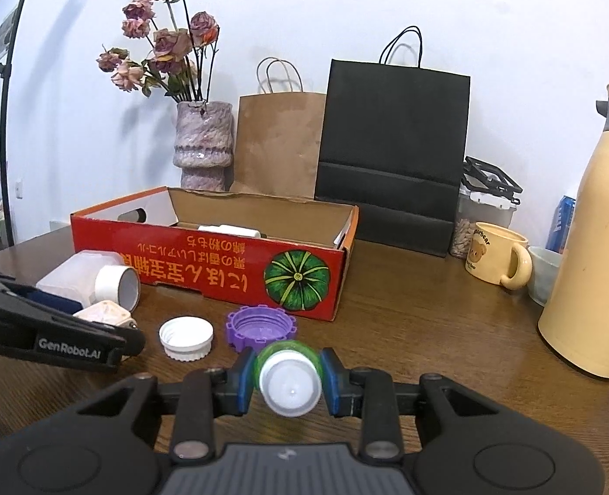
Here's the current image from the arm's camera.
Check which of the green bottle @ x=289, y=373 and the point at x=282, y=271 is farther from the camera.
The point at x=282, y=271.
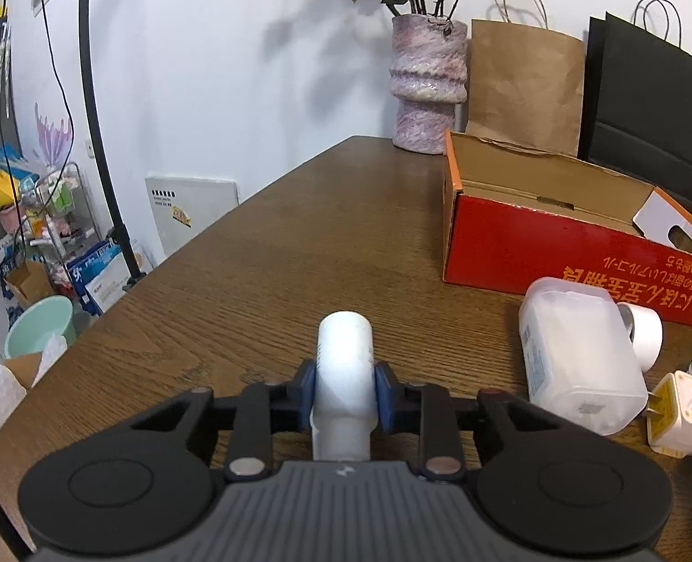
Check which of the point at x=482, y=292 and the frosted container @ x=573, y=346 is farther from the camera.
The point at x=482, y=292.
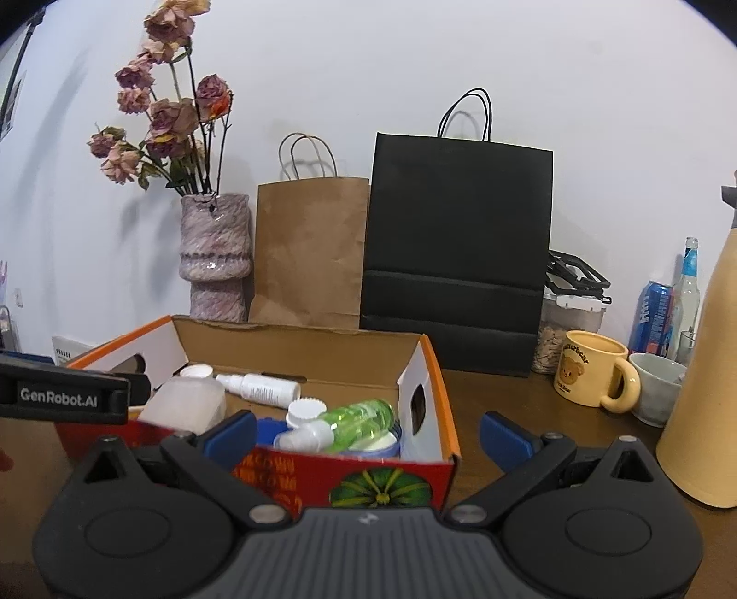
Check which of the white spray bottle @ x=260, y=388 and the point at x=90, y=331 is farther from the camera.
The point at x=90, y=331.
